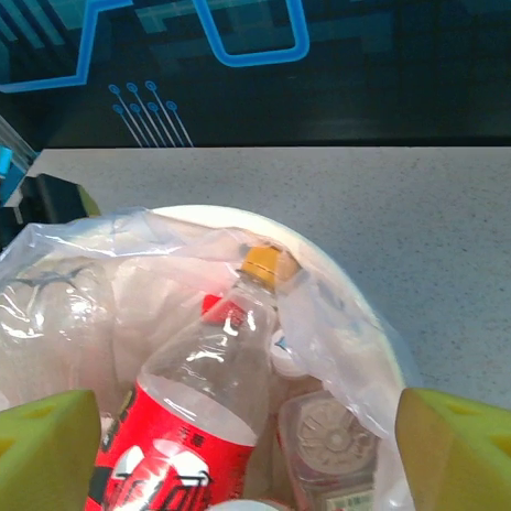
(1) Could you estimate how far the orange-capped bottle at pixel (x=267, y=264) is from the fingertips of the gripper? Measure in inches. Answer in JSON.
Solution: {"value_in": 5.3}
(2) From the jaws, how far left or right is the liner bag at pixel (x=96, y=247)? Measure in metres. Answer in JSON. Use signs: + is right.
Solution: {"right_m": -0.080}
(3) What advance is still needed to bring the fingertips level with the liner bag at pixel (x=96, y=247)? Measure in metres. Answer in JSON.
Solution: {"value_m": 0.142}
